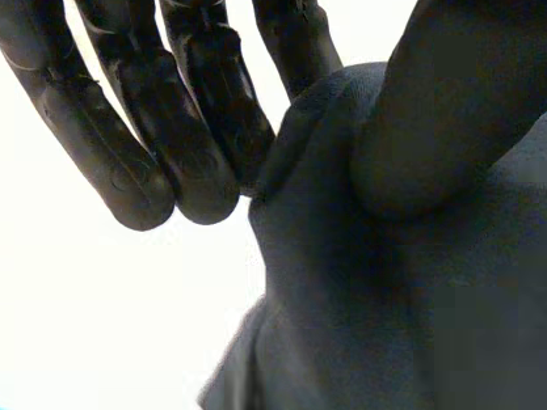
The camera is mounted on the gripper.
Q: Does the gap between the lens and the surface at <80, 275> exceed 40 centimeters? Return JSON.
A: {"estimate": true}
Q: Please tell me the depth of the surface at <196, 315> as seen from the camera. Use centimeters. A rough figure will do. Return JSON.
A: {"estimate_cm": 46}
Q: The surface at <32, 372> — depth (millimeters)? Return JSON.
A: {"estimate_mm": 417}
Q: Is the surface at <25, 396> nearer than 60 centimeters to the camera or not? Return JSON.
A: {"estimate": true}
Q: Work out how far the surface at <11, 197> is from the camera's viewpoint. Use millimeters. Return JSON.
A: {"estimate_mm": 620}
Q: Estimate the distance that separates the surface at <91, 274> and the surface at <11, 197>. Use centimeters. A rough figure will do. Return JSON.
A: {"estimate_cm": 14}
